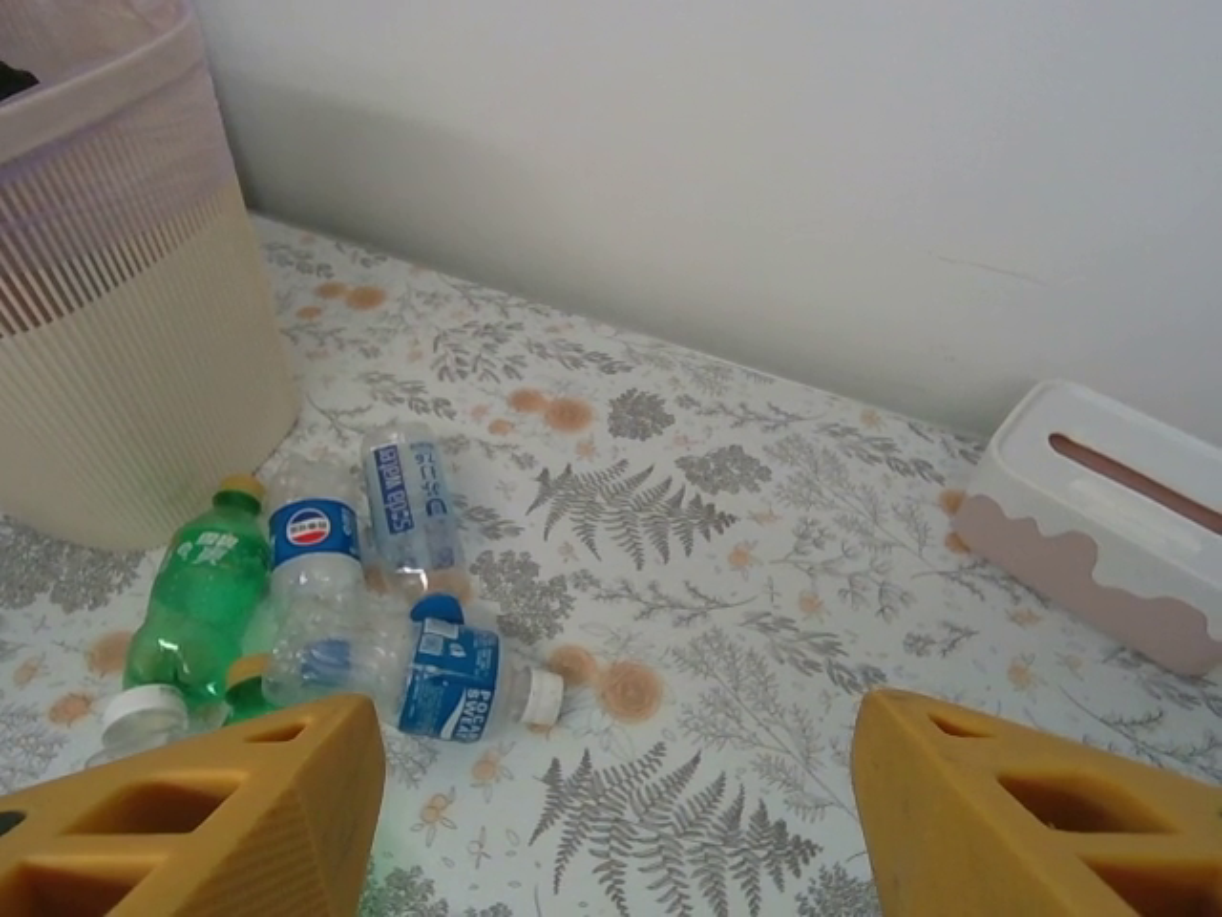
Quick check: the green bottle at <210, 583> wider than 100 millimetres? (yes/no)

No.

